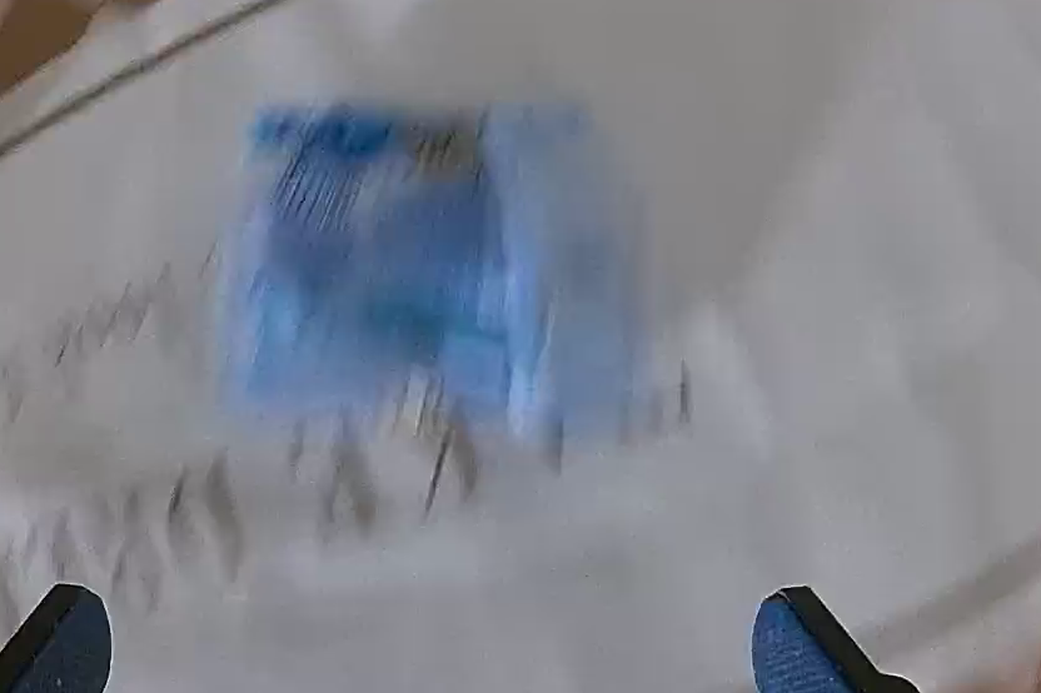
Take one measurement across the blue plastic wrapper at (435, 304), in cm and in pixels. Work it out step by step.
True span ≈ 7.8 cm
Opposite edges: (435, 417), (437, 111)
Apparent span = sqrt((437 - 435)^2 + (417 - 111)^2) = 306 px
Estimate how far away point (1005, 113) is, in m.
0.17
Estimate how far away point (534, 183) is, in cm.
17.2
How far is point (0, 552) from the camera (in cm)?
20.3
